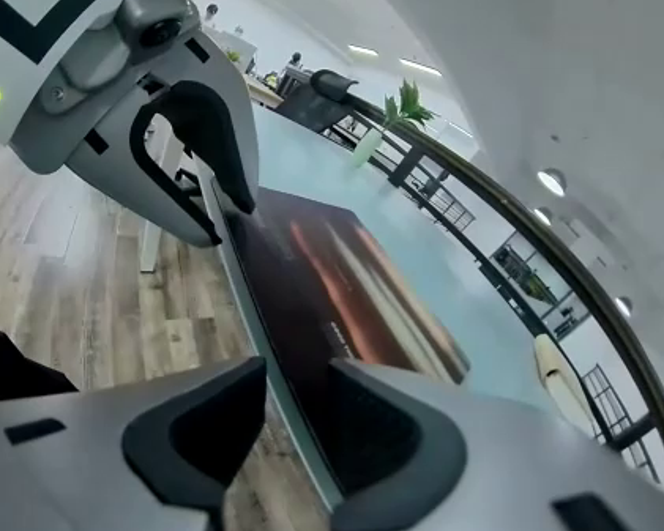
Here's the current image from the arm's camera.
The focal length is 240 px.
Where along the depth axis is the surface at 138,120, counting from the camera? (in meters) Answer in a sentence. Along the camera's viewing axis, the surface at 138,120 is 0.074 m out.
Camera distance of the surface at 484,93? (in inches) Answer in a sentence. In camera coordinates, the surface at 484,93 has a depth of 112.4 in.
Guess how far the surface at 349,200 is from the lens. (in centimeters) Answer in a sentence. The distance from the camera to the surface at 349,200 is 36.5 cm.
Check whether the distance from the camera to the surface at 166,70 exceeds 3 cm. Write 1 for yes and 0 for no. 1
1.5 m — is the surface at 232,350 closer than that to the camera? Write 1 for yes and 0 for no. 1
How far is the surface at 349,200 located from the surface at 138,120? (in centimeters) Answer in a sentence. The 3D distance between the surface at 349,200 and the surface at 138,120 comes to 31.5 cm.
